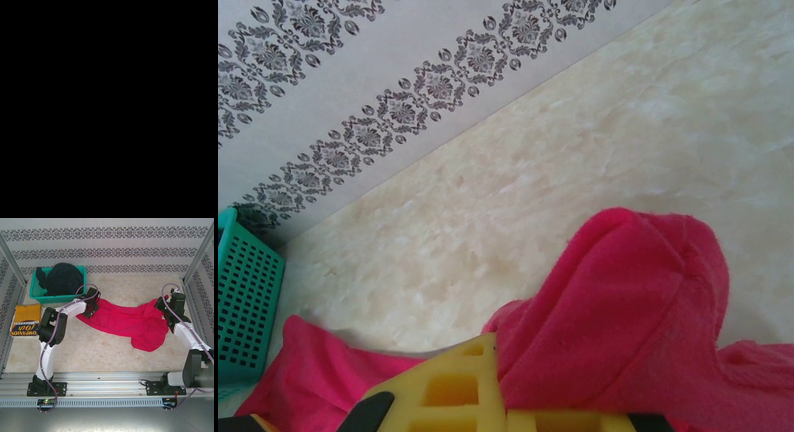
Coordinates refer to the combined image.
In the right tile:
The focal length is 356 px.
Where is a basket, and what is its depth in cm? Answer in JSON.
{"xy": [240, 307], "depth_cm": 45.1}
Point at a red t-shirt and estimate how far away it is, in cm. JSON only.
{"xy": [623, 307], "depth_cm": 6.4}
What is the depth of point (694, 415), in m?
0.07
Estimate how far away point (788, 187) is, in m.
0.24
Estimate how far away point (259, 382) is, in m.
0.44
